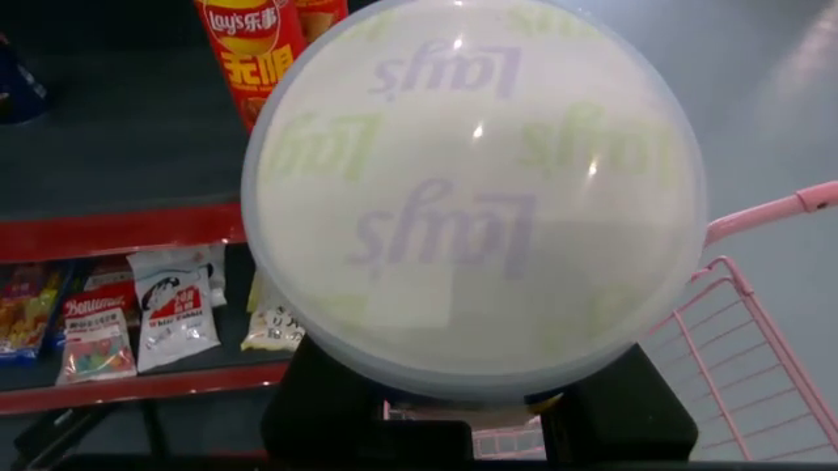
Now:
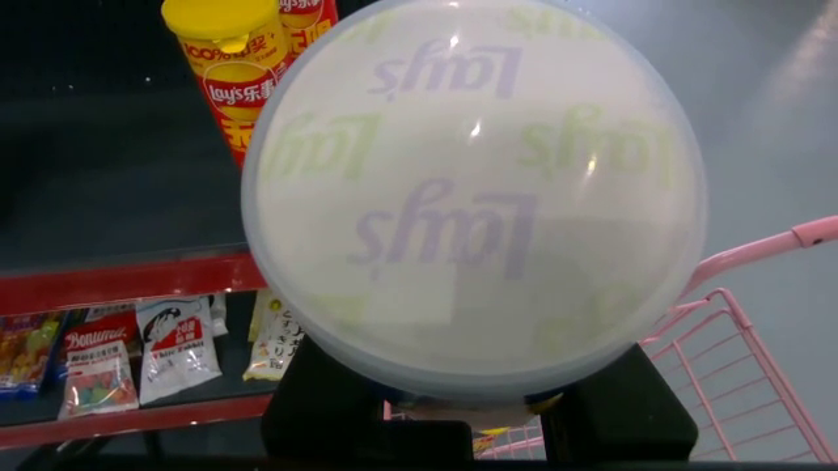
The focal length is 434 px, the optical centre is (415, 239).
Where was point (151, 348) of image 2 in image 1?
[149, 317]
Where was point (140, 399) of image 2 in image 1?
[138, 367]
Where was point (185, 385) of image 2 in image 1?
[183, 354]
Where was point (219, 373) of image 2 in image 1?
[217, 343]
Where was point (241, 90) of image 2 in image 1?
[242, 18]
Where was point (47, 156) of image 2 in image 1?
[45, 109]
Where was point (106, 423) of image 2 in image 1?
[105, 390]
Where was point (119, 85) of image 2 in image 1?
[118, 43]
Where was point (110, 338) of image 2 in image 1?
[108, 305]
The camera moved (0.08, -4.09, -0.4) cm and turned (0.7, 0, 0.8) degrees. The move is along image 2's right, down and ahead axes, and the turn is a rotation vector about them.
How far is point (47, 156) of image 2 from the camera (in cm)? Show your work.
Match in image 1: (45, 109)
Lens distortion: small
Without the rotation = (45, 109) rotated by (-0.7, 0, -0.8) degrees = (45, 120)
Shift in y = 120 − 156 = -36 px
Pixels from centre = 120 − 239 = -119 px
Depth = (focal length × move down − pixels from centre × move ahead) ÷ shift = (434 × (-4.09) − (-119) × (-0.4)) ÷ (-36) = (-1775.06 − 47.6) ÷ (-36) = -1822.66 ÷ (-36) = 50.6 cm
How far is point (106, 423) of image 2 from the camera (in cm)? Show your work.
Match in image 1: (105, 390)
Lens distortion: small
Without the rotation = (105, 390) rotated by (-0.7, 0, -0.8) degrees = (106, 400)
Shift in y = 400 − 423 = -23 px
Pixels from centre = 400 − 239 = 161 px
Depth = (focal length × move down − pixels from centre × move ahead) ÷ shift = (434 × (-4.09) − 161 × (-0.4)) ÷ (-23) = (-1775.06 − (-64.4)) ÷ (-23) = -1710.66 ÷ (-23) = 74.4 cm
